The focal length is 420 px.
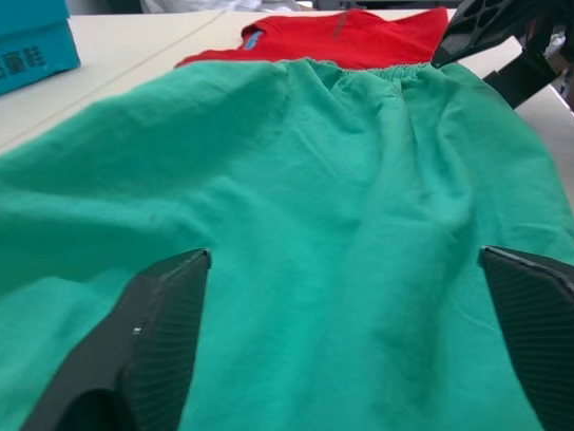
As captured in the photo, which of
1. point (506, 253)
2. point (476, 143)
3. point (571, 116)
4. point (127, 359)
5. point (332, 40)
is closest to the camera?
point (127, 359)

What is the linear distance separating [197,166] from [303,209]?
0.188 feet

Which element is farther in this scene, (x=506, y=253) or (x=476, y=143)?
(x=476, y=143)

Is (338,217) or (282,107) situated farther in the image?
(282,107)

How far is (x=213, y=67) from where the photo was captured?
0.229 m

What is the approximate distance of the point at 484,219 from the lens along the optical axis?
171mm

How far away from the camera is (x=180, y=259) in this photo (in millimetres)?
94

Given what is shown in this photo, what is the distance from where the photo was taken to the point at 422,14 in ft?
1.481

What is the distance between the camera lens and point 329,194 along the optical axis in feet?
0.648

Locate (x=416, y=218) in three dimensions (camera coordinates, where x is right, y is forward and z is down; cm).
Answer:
(5.0, 16.2, 0.1)

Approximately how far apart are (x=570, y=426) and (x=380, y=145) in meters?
0.172

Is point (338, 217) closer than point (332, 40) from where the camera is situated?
Yes

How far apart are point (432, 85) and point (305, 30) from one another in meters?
0.236

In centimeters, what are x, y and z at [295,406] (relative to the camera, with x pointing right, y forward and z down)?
(0.2, 11.4, 5.3)

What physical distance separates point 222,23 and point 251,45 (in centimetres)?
20.7

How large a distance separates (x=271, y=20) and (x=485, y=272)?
45.6 cm

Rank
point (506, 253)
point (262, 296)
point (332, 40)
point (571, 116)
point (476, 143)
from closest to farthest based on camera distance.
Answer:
point (506, 253), point (262, 296), point (476, 143), point (571, 116), point (332, 40)

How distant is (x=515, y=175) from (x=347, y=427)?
14.0cm

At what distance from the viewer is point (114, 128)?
6.92 inches

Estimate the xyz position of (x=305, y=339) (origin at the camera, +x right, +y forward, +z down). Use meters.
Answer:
(0.006, 0.133, 0.040)

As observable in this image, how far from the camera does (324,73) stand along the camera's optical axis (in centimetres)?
28.9

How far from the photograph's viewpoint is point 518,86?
0.260 metres

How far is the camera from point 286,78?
262 millimetres
